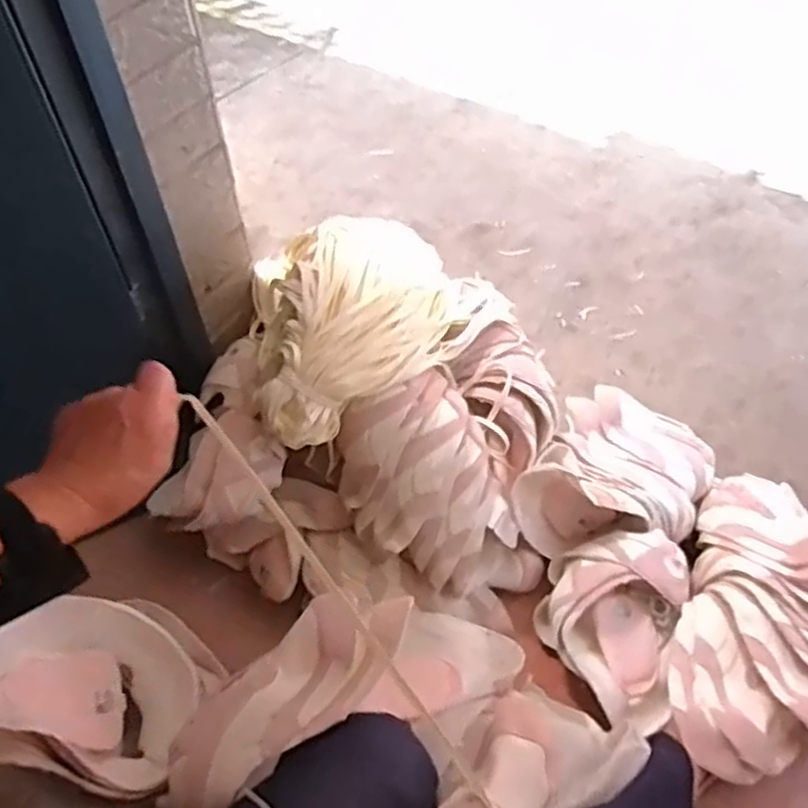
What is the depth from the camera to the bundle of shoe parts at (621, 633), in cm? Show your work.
Edge pixels: (613, 531), (613, 726)
Real span across the view ≈ 25.2 cm
Apparent span = 726 − 531 = 195 px
Focal length ≈ 740 px
Depth = focal length × real span ÷ apparent span = 740 × 25.2 ÷ 195 = 95.6 cm
